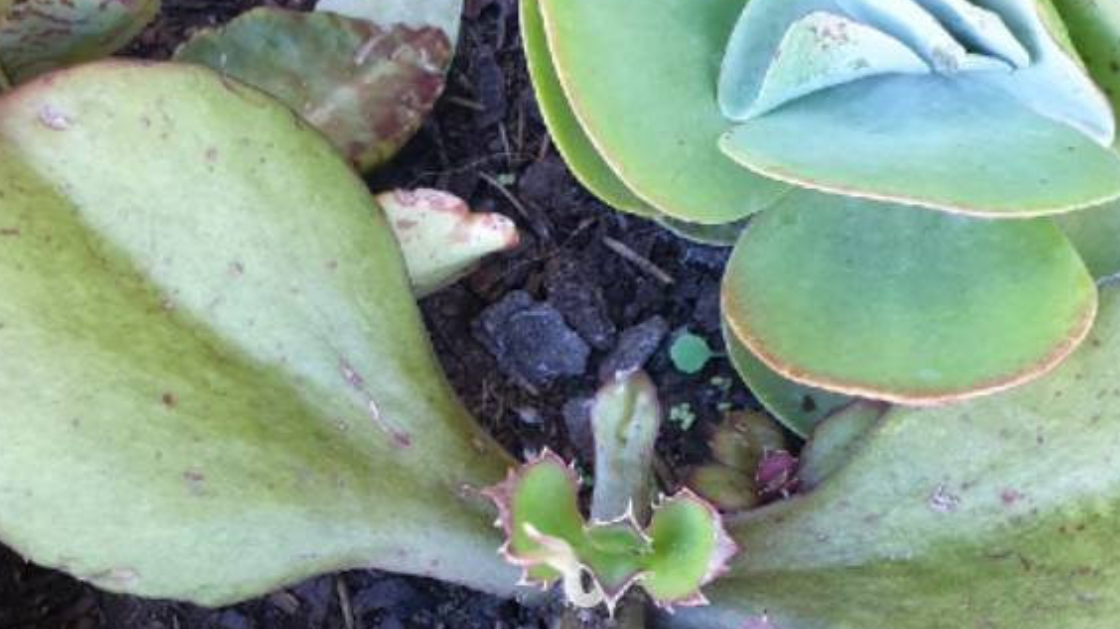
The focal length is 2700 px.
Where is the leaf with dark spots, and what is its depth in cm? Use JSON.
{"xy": [334, 74], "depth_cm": 57.3}
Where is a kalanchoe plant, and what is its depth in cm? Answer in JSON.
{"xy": [862, 106], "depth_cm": 48.4}
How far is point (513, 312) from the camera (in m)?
0.59
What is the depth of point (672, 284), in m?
0.59
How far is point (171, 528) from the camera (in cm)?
50.5
